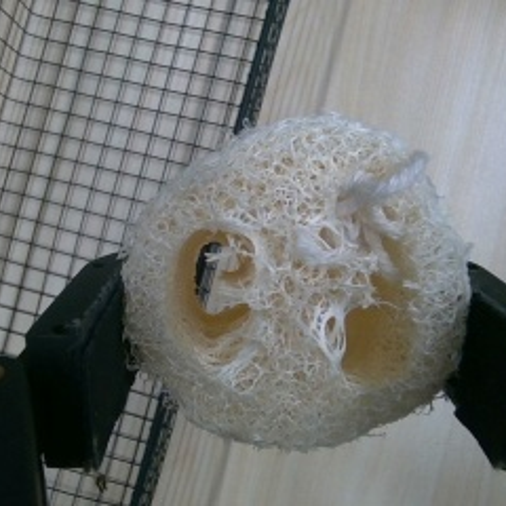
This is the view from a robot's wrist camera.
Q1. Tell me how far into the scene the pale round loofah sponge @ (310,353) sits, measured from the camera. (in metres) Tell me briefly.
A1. The pale round loofah sponge @ (310,353) appears at a camera distance of 0.08 metres.

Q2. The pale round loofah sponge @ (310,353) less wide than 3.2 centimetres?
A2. No

